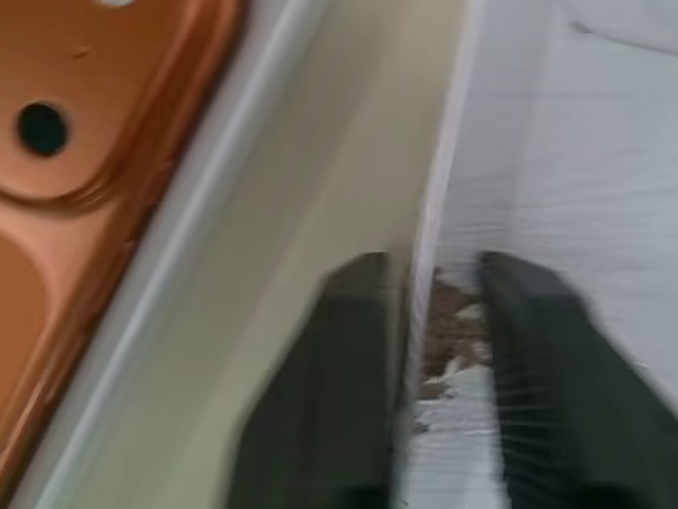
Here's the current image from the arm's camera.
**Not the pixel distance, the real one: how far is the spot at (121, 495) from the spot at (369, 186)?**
59mm

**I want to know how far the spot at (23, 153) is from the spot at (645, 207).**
87mm

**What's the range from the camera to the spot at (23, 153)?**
86mm

